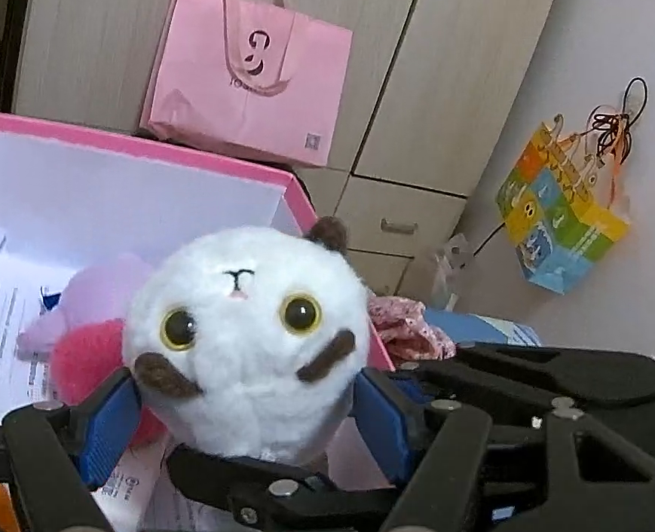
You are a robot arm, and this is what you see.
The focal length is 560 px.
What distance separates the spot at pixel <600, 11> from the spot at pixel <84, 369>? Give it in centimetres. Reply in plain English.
Measured point to point, the spot at pixel <600, 11> and the spot at pixel <84, 369> are 121.1 cm apart.
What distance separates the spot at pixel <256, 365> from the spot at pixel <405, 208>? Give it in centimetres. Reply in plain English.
Measured point to point, the spot at pixel <256, 365> and the spot at pixel <405, 208> are 120.5 cm apart.
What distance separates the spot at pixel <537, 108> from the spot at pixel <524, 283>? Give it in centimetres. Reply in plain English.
Measured point to point, the spot at pixel <537, 108> and the spot at pixel <524, 283> are 39.6 cm apart.
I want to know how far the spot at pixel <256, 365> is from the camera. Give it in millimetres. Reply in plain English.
The spot at pixel <256, 365> has a depth from the camera of 133 mm.
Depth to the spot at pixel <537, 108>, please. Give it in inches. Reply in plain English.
The range from the camera to the spot at pixel <537, 108> is 46.8 in.
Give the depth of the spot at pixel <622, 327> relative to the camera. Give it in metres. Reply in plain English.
Seen from the camera, the spot at pixel <622, 327> lies at a depth of 0.894 m.
